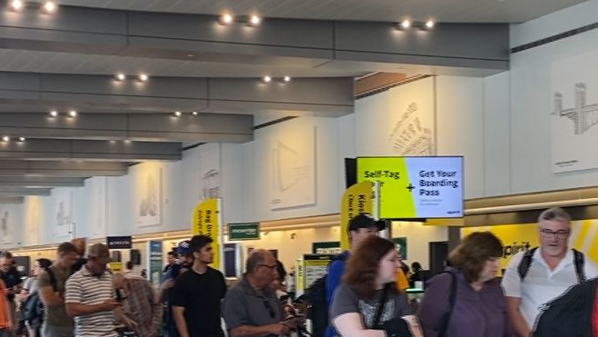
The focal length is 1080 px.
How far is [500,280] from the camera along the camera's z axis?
19.7ft

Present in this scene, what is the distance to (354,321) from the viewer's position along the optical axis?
4883 millimetres

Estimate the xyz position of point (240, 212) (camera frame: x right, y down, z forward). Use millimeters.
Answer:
(-1196, 891, 22115)

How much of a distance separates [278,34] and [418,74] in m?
3.28

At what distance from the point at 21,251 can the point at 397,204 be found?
33528 millimetres

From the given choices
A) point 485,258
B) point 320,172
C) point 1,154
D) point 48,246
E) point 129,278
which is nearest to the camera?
point 485,258

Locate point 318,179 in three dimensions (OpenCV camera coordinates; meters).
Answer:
(0.33, 0.19, 18.83)

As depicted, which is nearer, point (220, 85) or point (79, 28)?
point (79, 28)

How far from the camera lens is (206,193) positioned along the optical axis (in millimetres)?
23662

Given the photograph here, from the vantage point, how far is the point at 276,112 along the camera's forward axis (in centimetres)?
1735

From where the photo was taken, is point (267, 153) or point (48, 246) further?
point (48, 246)

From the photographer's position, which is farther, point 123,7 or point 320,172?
point 320,172

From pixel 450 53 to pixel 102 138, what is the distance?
9.17 meters

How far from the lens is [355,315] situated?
490 cm

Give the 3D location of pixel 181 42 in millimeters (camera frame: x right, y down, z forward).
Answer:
(-1340, -1435, 12544)

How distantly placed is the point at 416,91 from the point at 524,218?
2844 mm

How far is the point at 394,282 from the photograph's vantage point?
5097 mm

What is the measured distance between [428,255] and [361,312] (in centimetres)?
1320

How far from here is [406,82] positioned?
52.3ft

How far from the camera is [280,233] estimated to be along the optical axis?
23805mm

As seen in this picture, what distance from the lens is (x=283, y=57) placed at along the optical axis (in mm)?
13056

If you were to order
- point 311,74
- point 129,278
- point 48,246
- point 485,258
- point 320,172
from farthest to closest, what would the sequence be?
point 48,246 → point 320,172 → point 311,74 → point 129,278 → point 485,258

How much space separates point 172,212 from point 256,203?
5.02 meters
